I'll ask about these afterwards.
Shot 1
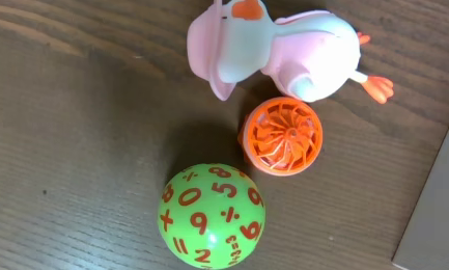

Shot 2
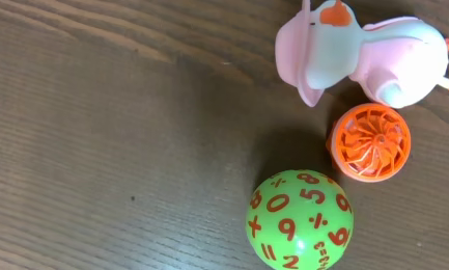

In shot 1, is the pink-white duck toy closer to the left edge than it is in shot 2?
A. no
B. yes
B
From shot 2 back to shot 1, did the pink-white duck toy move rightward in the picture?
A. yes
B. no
B
